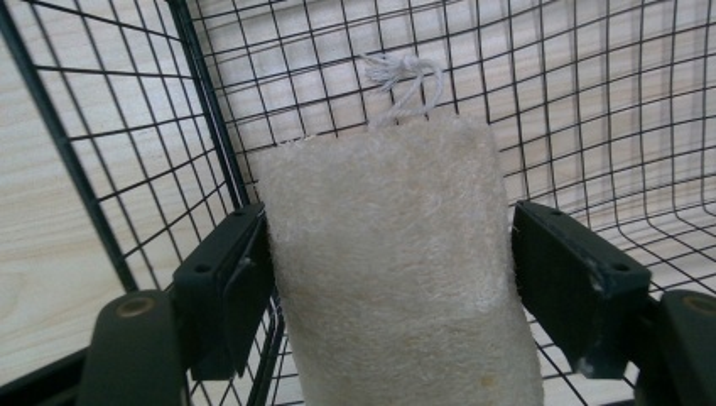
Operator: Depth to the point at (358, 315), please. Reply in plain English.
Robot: The camera is 0.078 m from the point at (358, 315).
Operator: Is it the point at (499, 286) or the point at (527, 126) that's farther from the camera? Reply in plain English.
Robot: Looks like the point at (527, 126).
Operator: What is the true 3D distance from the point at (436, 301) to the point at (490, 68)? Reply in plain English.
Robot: roughly 0.112 m
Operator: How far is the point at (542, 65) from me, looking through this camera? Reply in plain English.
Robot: Roughly 0.150 m from the viewpoint.
